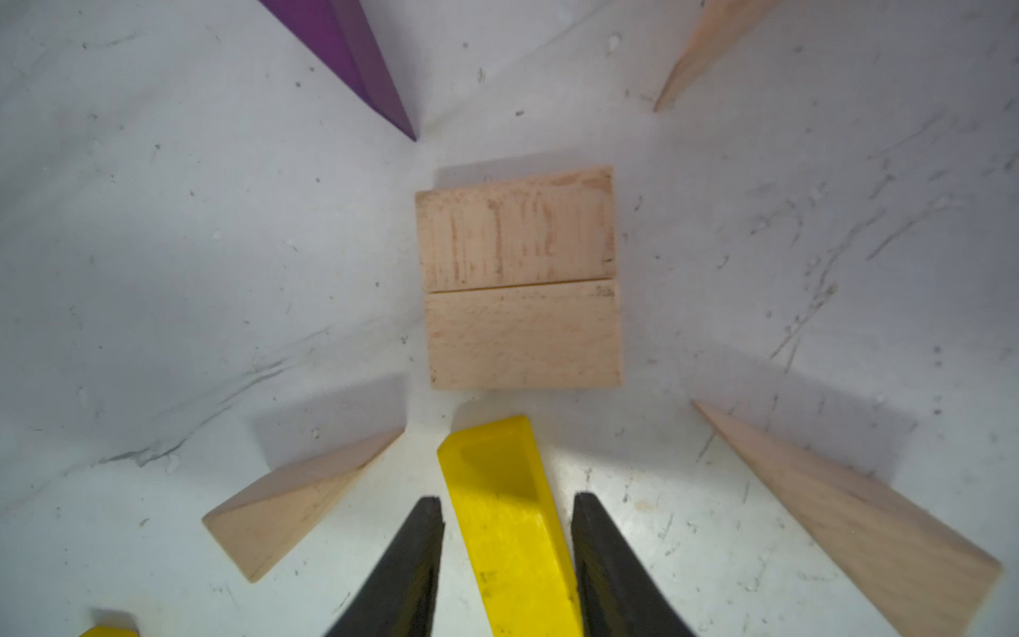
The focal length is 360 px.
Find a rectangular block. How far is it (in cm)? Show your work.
Location: (528, 231)
Opposite edges: (418, 237), (614, 221)
Size in the image = sqrt((614 - 418)^2 + (237 - 221)^2) = 197 px
Actual size: about 5.9 cm
Depth = focal length * actual size / size in the image = 360 * 5.9 / 197 = 10.8 cm
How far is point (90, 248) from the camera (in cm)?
15.7
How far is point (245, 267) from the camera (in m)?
0.142
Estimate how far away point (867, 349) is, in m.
0.104
